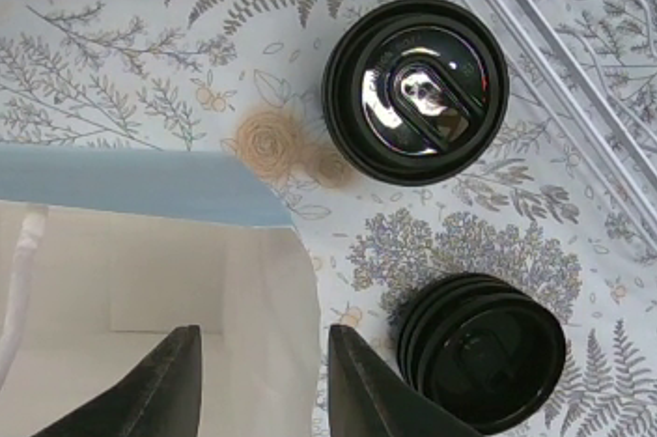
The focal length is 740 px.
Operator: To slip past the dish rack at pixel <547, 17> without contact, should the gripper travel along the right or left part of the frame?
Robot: Left
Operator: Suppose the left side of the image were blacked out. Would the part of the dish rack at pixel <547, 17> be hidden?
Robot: No
